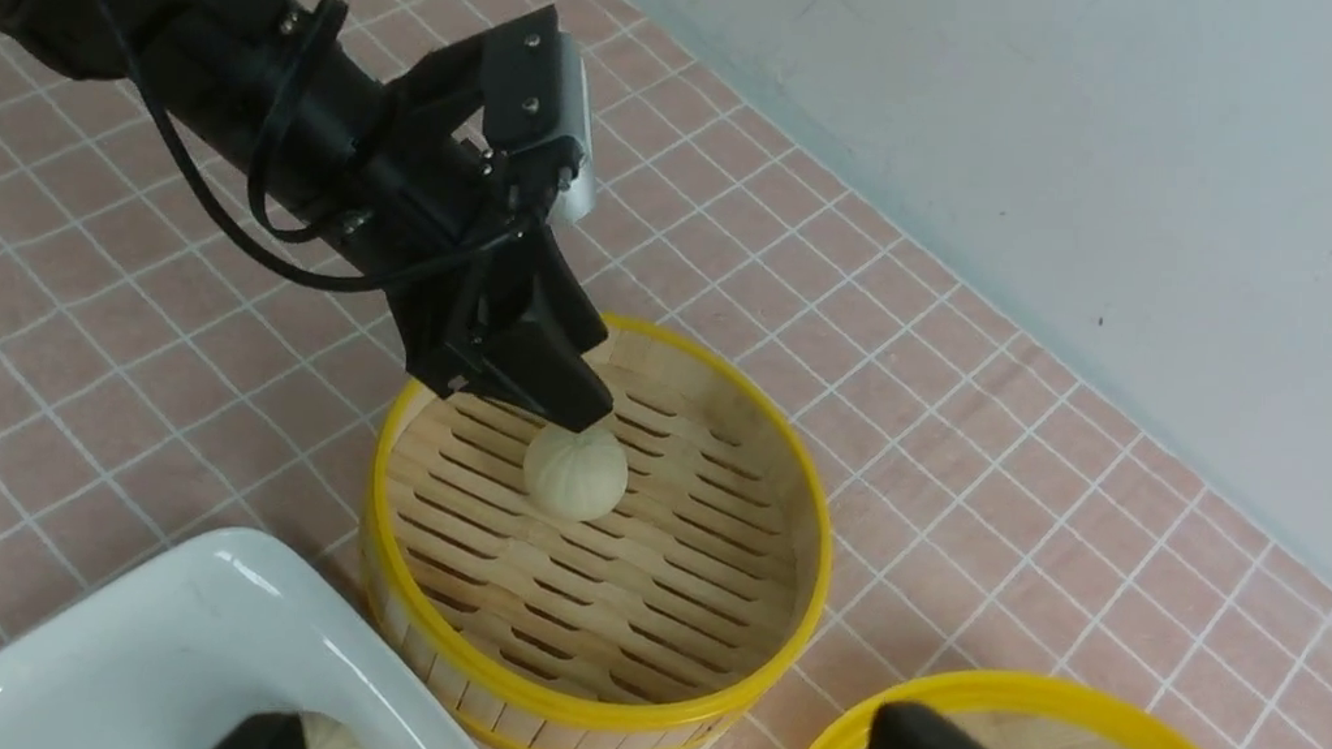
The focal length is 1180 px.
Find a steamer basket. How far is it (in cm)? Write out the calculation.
Location: (599, 633)
Opposite edges: (376, 626), (815, 476)
Size in the image = sqrt((815 - 376)^2 + (626 - 476)^2) = 464 px
Actual size: about 23.0 cm
Distance from the camera = focal length * actual size / size in the image = 1180 * 23.0 / 464 = 58.5 cm
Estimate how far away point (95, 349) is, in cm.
63.1
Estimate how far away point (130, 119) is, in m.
0.725
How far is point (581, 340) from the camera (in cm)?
53.8
